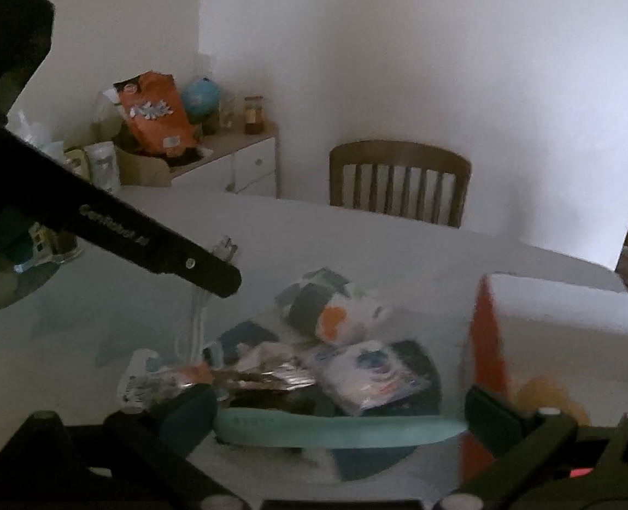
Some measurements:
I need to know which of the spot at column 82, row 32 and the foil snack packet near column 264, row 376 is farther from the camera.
The spot at column 82, row 32.
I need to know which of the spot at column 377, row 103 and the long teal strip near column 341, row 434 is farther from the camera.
The spot at column 377, row 103.
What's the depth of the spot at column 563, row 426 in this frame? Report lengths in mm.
73 millimetres.
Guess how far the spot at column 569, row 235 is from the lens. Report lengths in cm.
103.9 centimetres.
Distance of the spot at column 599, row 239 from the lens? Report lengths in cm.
99.9 centimetres.
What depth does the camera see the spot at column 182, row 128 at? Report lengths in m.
0.853 metres.
